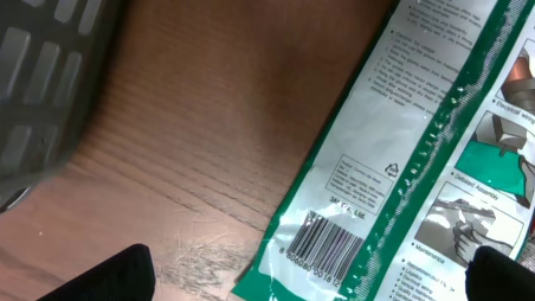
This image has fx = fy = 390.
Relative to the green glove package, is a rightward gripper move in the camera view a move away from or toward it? toward
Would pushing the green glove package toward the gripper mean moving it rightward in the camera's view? no
